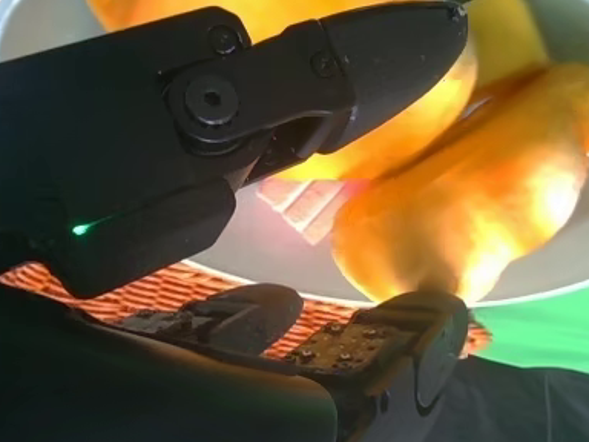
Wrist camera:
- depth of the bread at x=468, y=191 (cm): 16.1
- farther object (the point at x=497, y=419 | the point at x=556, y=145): point at x=497, y=419
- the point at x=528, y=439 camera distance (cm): 98.0
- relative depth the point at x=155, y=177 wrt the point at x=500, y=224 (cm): -8.3
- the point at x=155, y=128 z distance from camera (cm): 7.9
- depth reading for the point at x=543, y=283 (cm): 21.9
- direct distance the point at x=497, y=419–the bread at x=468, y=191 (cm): 94.1
